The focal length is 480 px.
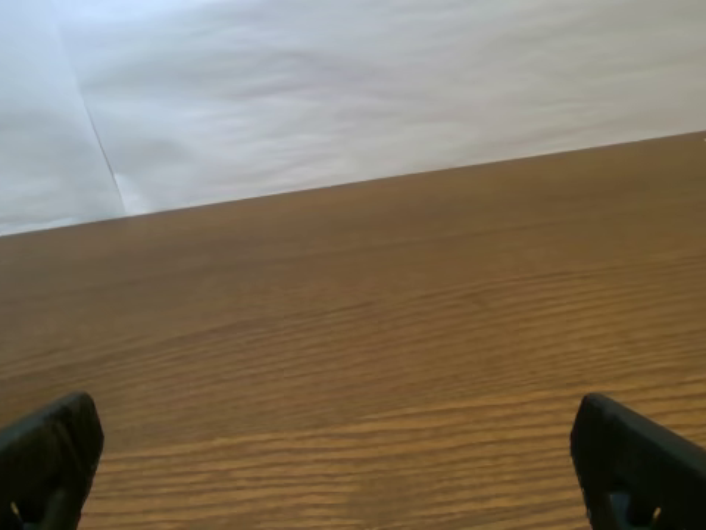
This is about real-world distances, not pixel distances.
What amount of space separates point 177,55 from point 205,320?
0.313 metres

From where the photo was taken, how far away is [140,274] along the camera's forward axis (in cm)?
49.8

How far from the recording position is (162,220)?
0.606 m

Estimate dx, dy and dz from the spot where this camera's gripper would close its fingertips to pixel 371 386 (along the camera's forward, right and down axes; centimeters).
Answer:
(24.2, 1.7, 5.4)

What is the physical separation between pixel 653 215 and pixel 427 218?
0.747 feet

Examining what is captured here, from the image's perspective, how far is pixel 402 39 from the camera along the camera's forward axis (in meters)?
0.558

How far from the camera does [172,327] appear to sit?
1.368 ft

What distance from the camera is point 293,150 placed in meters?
0.611

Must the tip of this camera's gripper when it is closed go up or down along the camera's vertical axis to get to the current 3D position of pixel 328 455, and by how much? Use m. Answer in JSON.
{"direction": "down", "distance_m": 0.086}

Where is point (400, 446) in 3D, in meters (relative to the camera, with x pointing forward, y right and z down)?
(0.297, 0.029, 0.112)

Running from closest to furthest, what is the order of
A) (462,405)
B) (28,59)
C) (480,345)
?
(462,405) → (480,345) → (28,59)

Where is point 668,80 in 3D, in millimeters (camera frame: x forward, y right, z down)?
(634, 401, -236)

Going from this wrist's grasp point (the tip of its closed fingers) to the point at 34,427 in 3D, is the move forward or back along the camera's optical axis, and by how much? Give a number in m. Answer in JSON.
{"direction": "back", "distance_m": 0.021}

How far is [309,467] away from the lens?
290 mm

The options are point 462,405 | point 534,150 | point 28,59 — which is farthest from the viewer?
point 534,150

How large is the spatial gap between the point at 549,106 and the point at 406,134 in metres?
0.186

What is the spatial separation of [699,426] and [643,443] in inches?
10.80

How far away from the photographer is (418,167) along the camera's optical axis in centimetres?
64.8

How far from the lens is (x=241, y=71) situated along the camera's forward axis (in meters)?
0.552

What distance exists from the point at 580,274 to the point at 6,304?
55.8cm

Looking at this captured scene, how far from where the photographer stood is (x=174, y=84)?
0.549 meters

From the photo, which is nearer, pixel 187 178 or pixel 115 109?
pixel 115 109

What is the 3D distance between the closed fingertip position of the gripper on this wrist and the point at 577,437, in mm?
50

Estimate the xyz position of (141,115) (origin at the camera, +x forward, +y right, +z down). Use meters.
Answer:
(0.562, -0.252, -0.178)

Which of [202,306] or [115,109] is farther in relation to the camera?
[115,109]

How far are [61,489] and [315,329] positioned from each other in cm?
31.6

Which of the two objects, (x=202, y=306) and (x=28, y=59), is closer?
(x=202, y=306)
